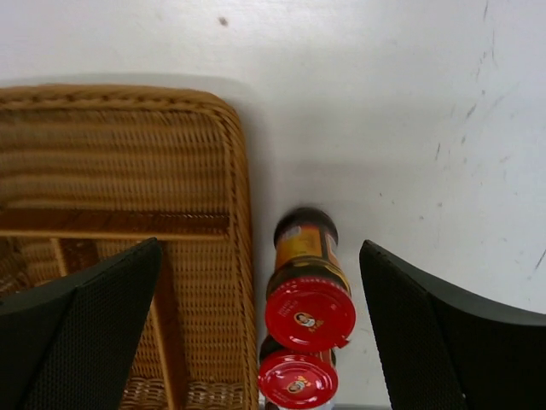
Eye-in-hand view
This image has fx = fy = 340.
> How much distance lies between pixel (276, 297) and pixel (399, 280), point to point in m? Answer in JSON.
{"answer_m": 0.143}
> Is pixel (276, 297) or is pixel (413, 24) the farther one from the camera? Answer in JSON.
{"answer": "pixel (413, 24)"}
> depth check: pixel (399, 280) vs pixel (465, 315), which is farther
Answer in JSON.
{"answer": "pixel (399, 280)"}
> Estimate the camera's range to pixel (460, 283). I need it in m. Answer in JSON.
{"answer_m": 0.378}
